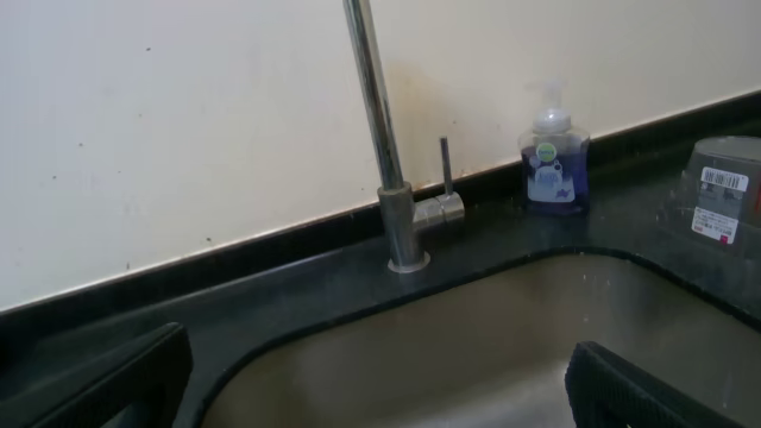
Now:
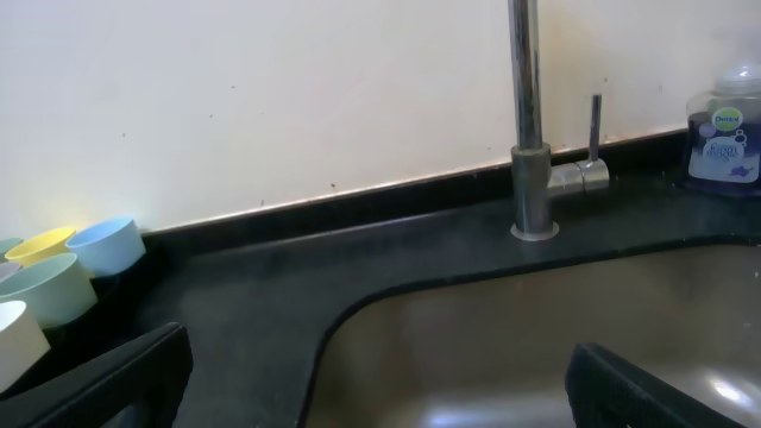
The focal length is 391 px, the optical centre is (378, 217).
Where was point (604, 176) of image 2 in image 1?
[460, 207]
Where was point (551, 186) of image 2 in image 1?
[415, 220]
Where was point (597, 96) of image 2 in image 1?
[443, 139]
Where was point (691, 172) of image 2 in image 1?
[530, 197]
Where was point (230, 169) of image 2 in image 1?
[84, 233]
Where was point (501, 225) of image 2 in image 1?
[378, 261]
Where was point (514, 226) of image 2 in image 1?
[390, 261]
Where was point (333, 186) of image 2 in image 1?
[209, 239]
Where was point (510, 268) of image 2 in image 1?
[389, 301]
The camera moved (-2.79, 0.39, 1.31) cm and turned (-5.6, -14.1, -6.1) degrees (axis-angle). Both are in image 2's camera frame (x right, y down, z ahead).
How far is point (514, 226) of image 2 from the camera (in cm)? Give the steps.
Match in image 1: (390, 261)
Lens distortion: small
Corrected for the turn = (390, 261) rotated by (5.6, 14.1, 6.1) degrees = (486, 230)
Disparity in x = 486 - 514 = -28 px
Pixels from centre = 486 - 378 = 108 px
Depth = (focal length * move right - pixels from centre * move ahead) / disparity = (391 * (-2.79) - 108 * 1.31) / (-28) = (-1090.89 - 141.48) / (-28) = -1232.37 / (-28) = 44.0 cm
